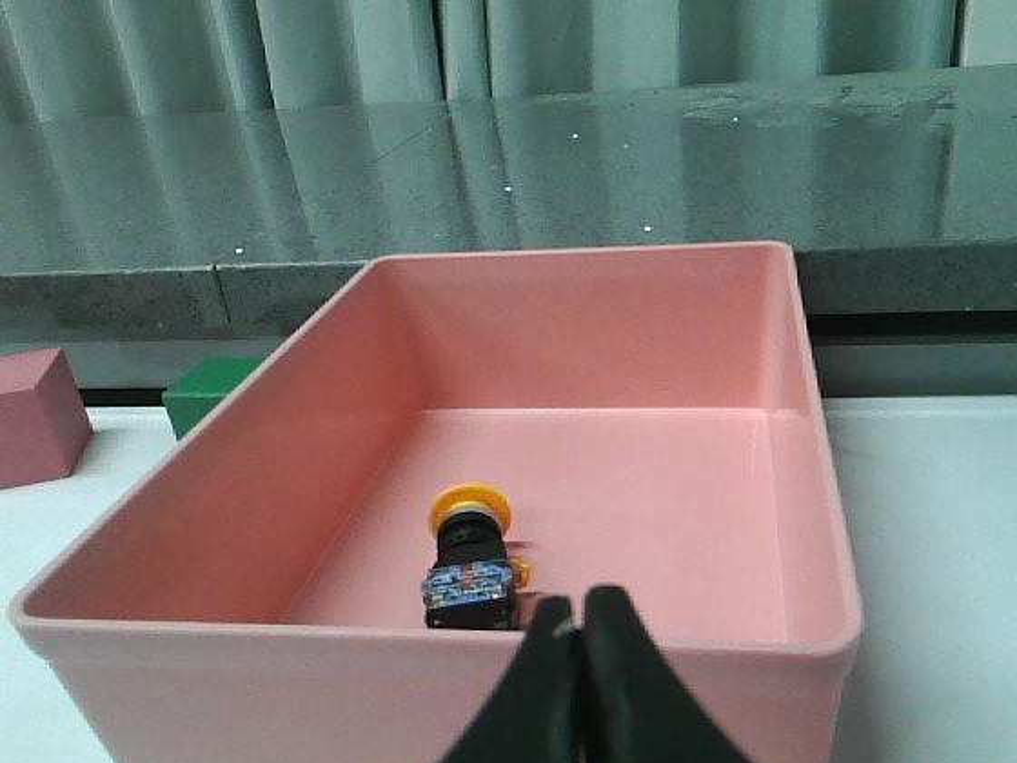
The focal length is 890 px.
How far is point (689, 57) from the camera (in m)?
1.09
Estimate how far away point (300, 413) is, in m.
0.42
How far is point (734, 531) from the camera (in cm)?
42.6
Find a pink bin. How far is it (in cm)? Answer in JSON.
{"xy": [231, 631], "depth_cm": 24.3}
